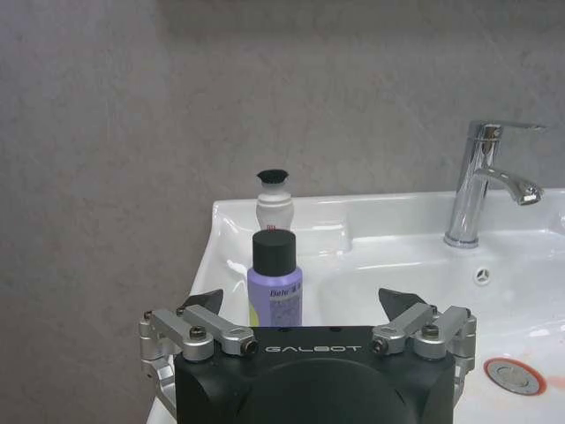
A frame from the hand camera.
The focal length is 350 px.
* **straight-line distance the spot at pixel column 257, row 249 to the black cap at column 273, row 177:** 5.3 inches.
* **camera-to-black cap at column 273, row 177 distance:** 15.0 inches.
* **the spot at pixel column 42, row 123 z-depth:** 20.3 inches.
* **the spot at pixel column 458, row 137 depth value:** 22.6 inches.
